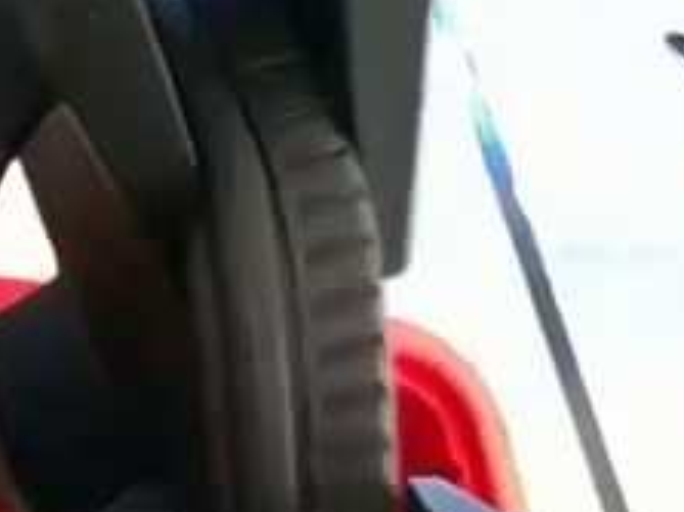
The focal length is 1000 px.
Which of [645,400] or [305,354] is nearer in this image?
[305,354]

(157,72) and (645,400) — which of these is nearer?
(157,72)

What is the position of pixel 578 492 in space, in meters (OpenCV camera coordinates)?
(0.463, 0.474, 2.011)

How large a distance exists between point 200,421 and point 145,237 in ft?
0.07

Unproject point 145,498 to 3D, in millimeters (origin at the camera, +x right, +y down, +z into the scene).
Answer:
(-19, 24, 94)

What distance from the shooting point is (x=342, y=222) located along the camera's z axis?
0.10 metres

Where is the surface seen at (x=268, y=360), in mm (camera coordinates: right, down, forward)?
(-7, 10, 97)

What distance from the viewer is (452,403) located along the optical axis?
398 millimetres

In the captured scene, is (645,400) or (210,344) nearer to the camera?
(210,344)

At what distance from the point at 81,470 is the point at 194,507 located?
0.136 feet

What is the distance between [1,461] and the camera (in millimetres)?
139

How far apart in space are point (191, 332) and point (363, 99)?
3.0 centimetres

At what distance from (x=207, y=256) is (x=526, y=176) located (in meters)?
2.43

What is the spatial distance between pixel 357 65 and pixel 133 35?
0.02 meters

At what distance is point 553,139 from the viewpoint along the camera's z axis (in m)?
2.63

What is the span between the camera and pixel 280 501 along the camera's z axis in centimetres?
9.9

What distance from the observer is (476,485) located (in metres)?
0.39

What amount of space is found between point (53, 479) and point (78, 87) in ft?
0.23

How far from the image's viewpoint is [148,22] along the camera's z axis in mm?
100

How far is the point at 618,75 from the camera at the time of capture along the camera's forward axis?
2968 mm

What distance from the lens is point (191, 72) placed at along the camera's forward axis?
10.4 centimetres
